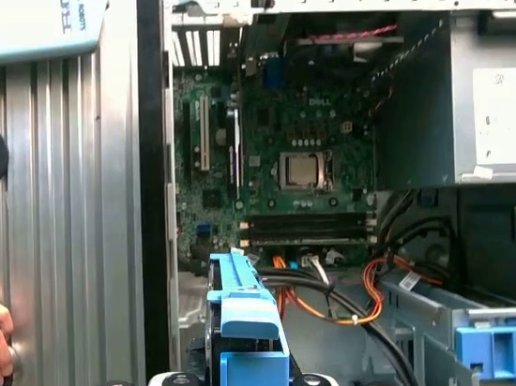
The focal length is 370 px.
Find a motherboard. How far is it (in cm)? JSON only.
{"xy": [275, 160], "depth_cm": 44.4}
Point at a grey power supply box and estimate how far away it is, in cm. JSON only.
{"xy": [447, 119], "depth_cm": 31.3}
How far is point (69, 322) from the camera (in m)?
0.46
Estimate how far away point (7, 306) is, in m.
0.47
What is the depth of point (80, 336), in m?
0.46
